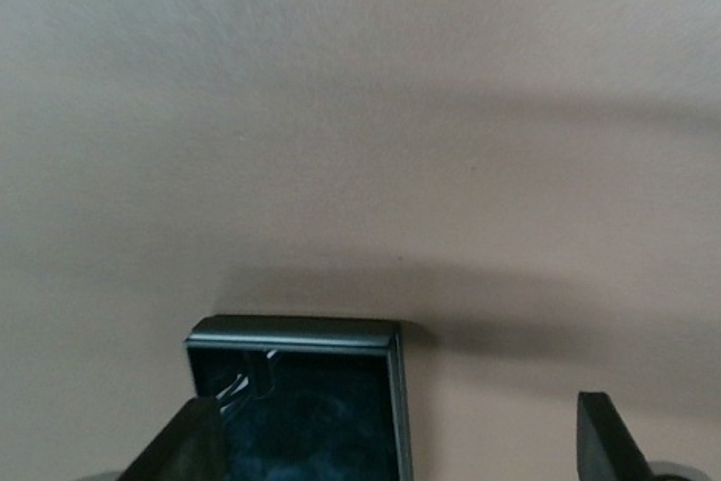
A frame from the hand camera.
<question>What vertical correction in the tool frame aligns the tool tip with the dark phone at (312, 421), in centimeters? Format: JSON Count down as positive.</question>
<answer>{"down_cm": 2.4}</answer>
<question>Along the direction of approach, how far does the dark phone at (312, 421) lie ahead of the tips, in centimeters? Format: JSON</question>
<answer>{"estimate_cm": 3.8}</answer>
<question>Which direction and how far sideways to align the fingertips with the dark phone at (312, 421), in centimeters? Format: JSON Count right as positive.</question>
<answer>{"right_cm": -3.3}</answer>
